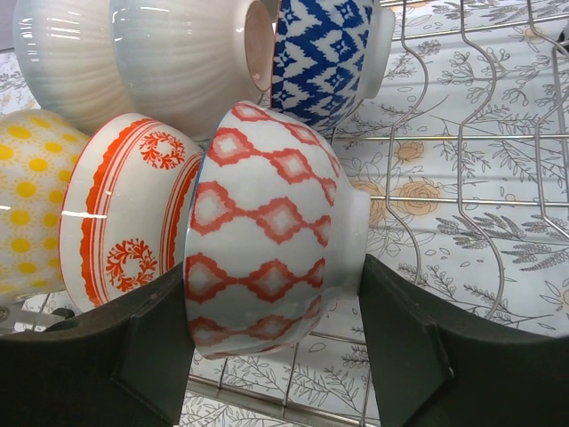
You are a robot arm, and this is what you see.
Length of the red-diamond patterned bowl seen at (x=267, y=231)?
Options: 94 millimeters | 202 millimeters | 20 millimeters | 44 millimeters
94 millimeters
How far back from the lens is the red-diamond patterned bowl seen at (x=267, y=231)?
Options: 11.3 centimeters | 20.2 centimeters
11.3 centimeters
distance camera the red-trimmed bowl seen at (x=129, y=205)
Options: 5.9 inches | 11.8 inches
5.9 inches
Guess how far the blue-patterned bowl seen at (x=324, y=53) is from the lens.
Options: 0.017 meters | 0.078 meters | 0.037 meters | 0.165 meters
0.165 meters
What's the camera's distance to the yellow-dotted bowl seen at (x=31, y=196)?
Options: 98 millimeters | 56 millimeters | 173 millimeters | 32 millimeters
173 millimeters
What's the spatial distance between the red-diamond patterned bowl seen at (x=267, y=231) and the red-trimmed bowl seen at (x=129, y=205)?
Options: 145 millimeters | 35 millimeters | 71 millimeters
71 millimeters
